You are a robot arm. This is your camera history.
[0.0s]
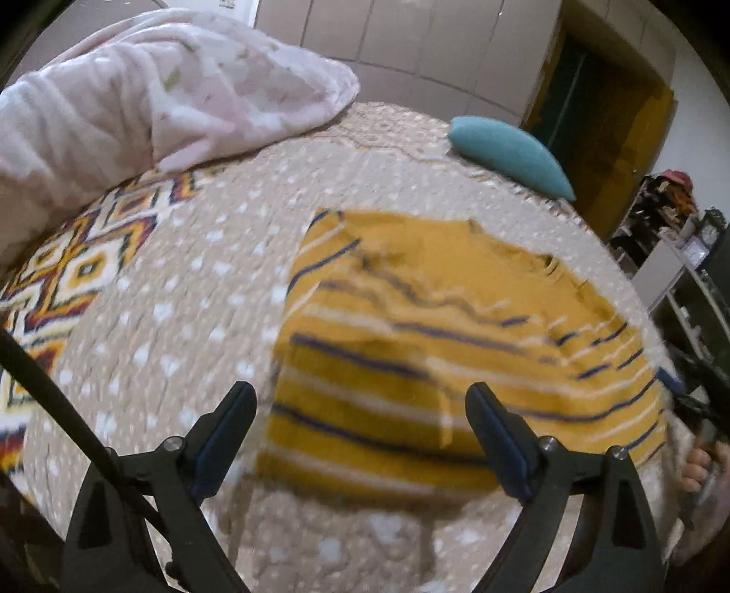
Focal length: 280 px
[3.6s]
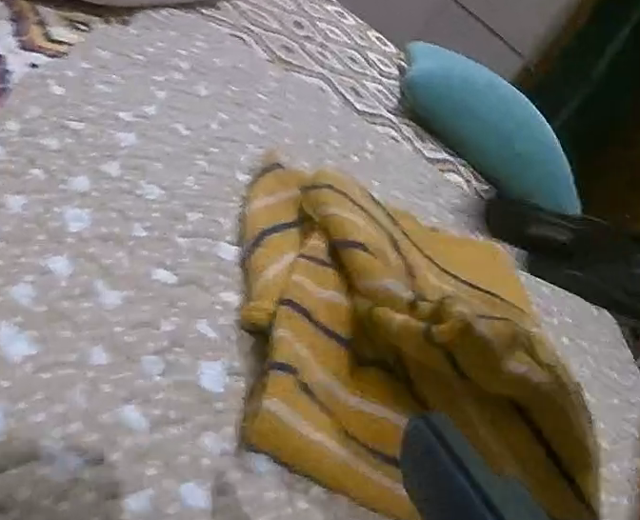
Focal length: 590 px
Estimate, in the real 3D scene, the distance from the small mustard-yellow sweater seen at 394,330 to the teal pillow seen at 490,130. 30.4 inches
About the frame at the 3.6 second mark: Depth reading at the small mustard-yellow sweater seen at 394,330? 11.4 inches
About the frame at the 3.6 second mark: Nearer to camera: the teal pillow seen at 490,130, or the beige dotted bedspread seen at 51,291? The beige dotted bedspread
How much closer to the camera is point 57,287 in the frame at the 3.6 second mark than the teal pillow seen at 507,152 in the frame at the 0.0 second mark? 15.6 inches
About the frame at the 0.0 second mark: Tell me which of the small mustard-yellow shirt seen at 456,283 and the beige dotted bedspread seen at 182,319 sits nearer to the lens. The beige dotted bedspread
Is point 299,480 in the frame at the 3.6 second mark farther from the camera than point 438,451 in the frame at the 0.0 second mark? Yes
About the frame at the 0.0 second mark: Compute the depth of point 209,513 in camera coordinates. 3.9 inches
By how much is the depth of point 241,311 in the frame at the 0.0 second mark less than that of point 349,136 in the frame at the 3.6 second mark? 18.5 inches
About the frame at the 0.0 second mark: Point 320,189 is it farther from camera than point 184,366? Yes
